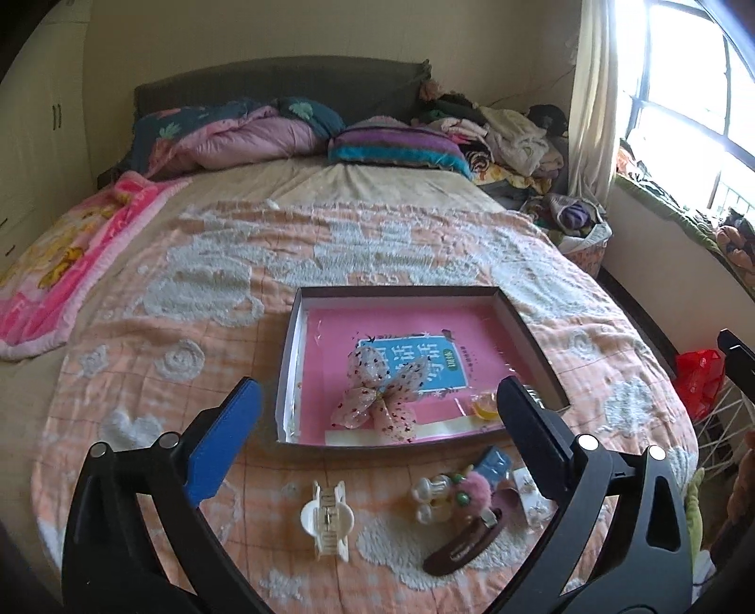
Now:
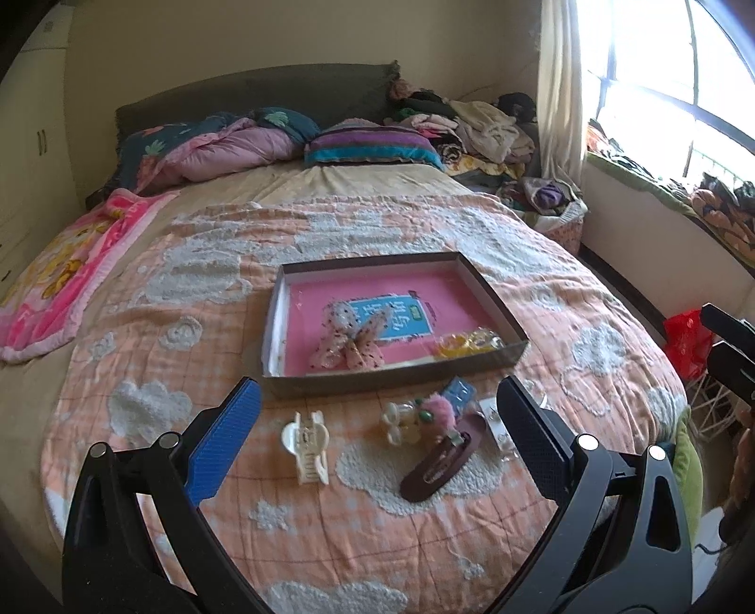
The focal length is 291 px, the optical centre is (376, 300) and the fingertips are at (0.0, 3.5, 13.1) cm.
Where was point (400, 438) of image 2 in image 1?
[430, 517]
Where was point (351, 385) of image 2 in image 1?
[378, 454]
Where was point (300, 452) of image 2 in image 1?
[320, 533]
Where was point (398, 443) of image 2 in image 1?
[427, 522]
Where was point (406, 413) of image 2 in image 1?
[440, 491]
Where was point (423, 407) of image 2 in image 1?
[461, 489]
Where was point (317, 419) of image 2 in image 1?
[339, 494]
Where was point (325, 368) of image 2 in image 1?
[349, 429]
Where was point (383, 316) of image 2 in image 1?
[418, 370]
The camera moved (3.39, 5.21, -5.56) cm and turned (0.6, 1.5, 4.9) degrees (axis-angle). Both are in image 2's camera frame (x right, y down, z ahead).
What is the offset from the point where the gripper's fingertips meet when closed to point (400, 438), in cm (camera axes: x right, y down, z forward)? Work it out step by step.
Match in image 1: (430, 517)
Lens distortion: too large to triangulate
Depth: about 24.3 cm
Right of the camera: about 2.2 cm
Down from the camera: about 12.5 cm
From the fingertips = (right, down, depth) - fingertips = (2.2, 12.5, 24.3) - (0.0, 3.5, 13.1) = (2.2, 9.0, 11.2) cm
Between the fingers? no
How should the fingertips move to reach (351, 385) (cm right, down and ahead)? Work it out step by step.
Match in image 1: (378, 454)
Lens distortion: too large to triangulate
Depth: about 28.7 cm
Right of the camera: about -2.6 cm
Down from the camera: about 8.6 cm
From the fingertips = (right, down, depth) - fingertips = (-2.6, 8.6, 28.7) - (0.0, 3.5, 13.1) = (-2.6, 5.1, 15.6) cm
Between the fingers? no
